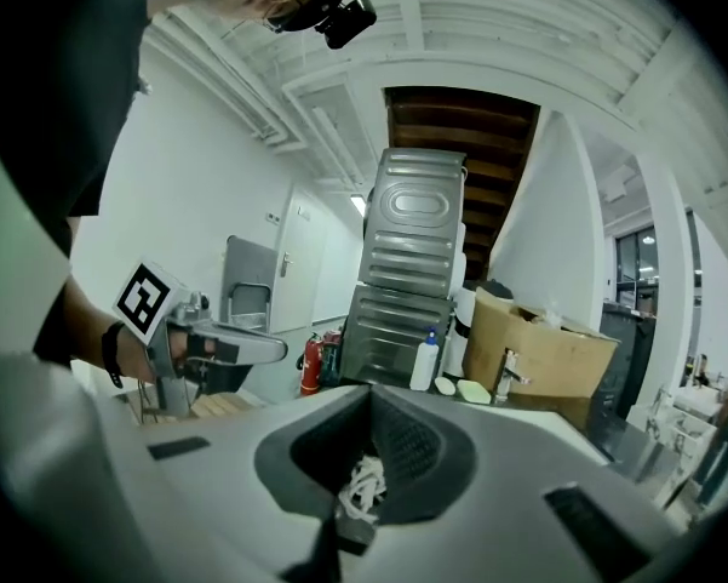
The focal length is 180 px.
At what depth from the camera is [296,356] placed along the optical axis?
1.869 m

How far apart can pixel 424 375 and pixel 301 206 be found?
2.681 metres

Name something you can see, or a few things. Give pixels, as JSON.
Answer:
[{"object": "cord", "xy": [364, 483]}]

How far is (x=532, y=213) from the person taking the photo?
121.7cm

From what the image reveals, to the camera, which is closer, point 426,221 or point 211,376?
point 211,376

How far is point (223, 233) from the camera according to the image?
4.765 ft

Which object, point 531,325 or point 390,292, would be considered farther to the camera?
point 390,292

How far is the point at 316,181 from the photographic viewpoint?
2.542 meters

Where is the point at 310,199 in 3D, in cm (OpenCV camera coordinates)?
(-83.4, -143.4, 261.1)

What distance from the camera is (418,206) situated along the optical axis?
872mm

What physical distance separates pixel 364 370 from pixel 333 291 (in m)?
3.285

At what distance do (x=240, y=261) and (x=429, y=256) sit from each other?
1626 mm

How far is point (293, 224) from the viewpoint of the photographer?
7.845 ft

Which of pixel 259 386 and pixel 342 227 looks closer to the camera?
pixel 259 386

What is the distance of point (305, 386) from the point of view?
48.92 inches

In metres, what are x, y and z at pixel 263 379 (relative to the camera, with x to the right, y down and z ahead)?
(-0.844, 0.735, 1.323)

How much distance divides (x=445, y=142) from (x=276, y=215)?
2003 millimetres

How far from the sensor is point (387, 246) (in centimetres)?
91.6
